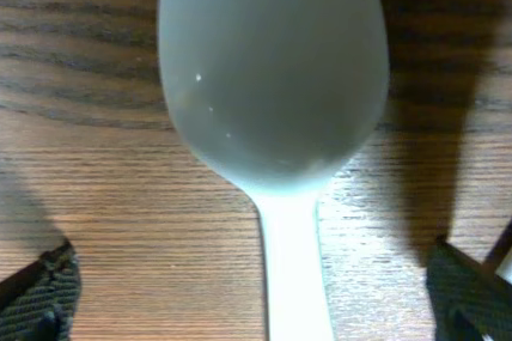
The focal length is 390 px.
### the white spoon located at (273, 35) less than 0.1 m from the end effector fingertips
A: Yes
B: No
A

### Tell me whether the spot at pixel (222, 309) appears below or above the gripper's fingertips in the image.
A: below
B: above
A

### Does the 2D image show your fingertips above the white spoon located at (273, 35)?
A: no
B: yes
A

